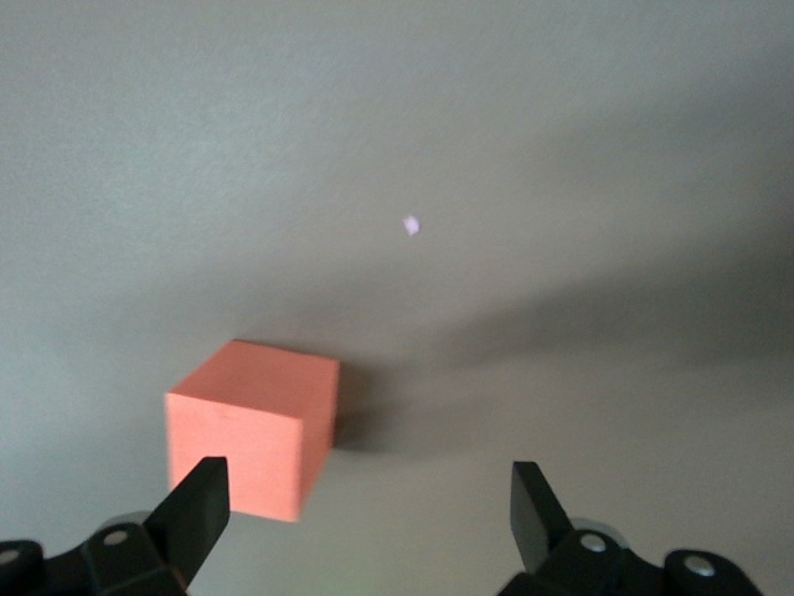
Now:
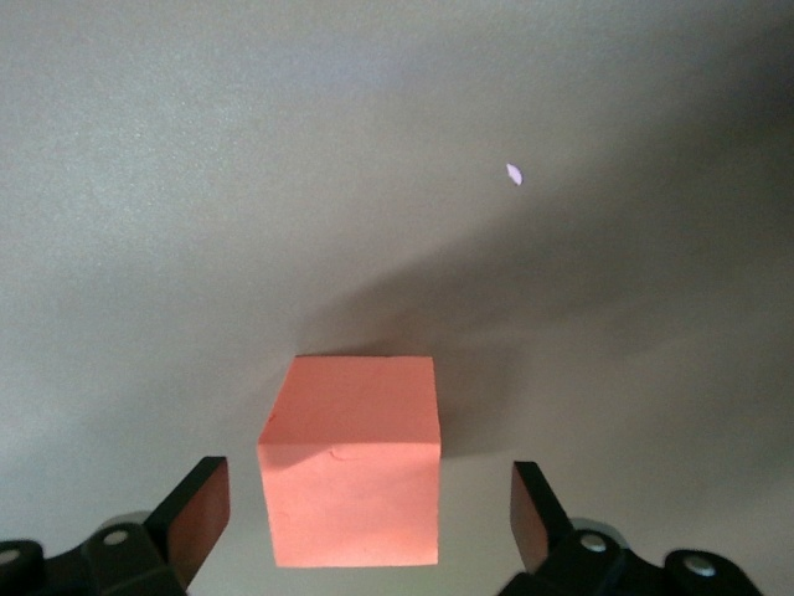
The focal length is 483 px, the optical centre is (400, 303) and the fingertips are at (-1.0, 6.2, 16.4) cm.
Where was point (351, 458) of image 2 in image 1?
[237, 418]
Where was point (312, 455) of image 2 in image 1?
[207, 409]
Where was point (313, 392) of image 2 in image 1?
[230, 367]
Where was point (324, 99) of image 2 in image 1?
[276, 147]
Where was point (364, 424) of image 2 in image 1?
[255, 395]
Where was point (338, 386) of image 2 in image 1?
[252, 366]
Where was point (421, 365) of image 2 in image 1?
[325, 364]
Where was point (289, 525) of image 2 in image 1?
[186, 464]
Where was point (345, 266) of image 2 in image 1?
[277, 275]
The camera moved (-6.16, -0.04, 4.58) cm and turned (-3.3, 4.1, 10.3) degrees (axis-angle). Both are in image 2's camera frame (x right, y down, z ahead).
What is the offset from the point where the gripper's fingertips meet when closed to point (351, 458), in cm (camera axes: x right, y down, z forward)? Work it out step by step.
Same point in image 1: (237, 418)
Lens distortion: small
Corrected for the turn = (237, 418) rotated by (3.3, -4.1, -10.3) degrees = (221, 422)
Shift in x = 221 - 351 = -130 px
Pixels from centre = 221 - 400 = -179 px
Depth = (focal length · move right - pixels from centre · move ahead) / shift = (483 · (-6.16) - (-179) · 4.58) / (-130) = (-2975.28 - (-819.82)) / (-130) = -2155.46 / (-130) = 16.6 cm
Right of the camera = (x - centre x) · depth / focal length = (351 - 400) · 16.6 / 483 = -1.7 cm
Down from the camera = (y - centre y) · depth / focal length = (458 - 303) · 16.6 / 483 = 5.3 cm
From the fingertips = (right, down, depth) - fingertips = (-1.7, 5.3, 16.6) - (-1.0, 6.2, 16.4) = (-0.7, -0.9, 0.2) cm
Is that point where the fingertips would close? yes
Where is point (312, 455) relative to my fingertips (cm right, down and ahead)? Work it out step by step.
Same point in image 1: (207, 409)
Lens distortion: small
Corrected for the turn = (207, 409) rotated by (3.3, -4.1, -10.3) degrees = (189, 419)
Shift in x = 189 - 312 = -123 px
Pixels from centre = 189 - 400 = -211 px
Depth = (focal length · move right - pixels from centre · move ahead) / shift = (483 · (-6.16) - (-211) · 4.58) / (-123) = (-2975.28 - (-966.38)) / (-123) = -2008.9 / (-123) = 16.3 cm
Right of the camera = (x - centre x) · depth / focal length = (312 - 400) · 16.3 / 483 = -3.0 cm
Down from the camera = (y - centre y) · depth / focal length = (455 - 303) · 16.3 / 483 = 5.1 cm
From the fingertips = (right, down, depth) - fingertips = (-3.0, 5.1, 16.3) - (-1.0, 6.2, 16.4) = (-2.0, -1.1, -0.1) cm
Is that point where the fingertips would close? maybe
